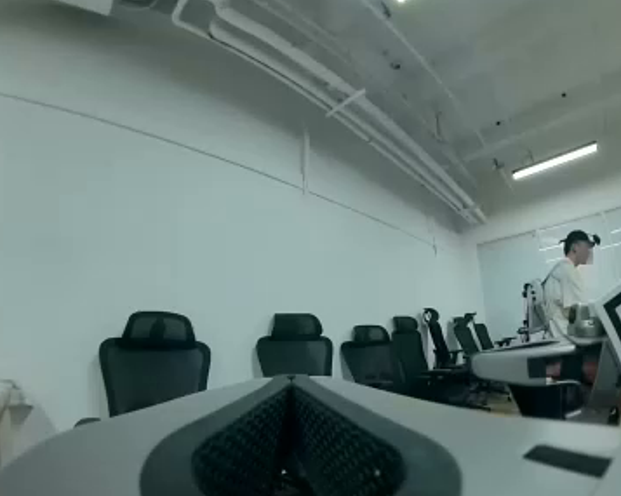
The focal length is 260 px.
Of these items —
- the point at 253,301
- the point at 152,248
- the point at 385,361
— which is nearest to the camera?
the point at 152,248

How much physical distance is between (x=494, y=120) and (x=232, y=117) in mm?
3708

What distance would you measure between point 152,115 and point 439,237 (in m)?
3.83

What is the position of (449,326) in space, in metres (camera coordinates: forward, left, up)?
(3.427, -1.956, -1.086)

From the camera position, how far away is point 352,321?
6.854 feet

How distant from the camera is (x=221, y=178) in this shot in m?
1.61

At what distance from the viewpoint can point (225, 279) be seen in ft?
4.81

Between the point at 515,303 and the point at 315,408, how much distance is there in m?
4.85

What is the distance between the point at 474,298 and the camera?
4.01 metres

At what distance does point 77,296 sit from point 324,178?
1996mm

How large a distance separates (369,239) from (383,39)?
2106 mm

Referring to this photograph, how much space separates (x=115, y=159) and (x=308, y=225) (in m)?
1.38

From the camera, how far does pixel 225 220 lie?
1.56 metres

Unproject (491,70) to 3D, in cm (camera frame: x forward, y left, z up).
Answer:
(247.2, -217.9, 207.5)

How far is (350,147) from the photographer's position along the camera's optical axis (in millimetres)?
2740

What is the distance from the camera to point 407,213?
3.21m

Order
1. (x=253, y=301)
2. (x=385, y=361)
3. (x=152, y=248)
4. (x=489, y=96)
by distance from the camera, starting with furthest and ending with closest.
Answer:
(x=489, y=96) > (x=385, y=361) > (x=253, y=301) > (x=152, y=248)

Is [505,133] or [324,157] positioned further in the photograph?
[505,133]

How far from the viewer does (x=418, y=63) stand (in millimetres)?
2577

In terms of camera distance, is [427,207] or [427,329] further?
[427,207]

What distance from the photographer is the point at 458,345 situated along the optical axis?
10.861 feet

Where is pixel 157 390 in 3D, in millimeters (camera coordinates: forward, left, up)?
(954, 658, -632)

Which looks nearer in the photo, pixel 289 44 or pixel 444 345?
pixel 289 44
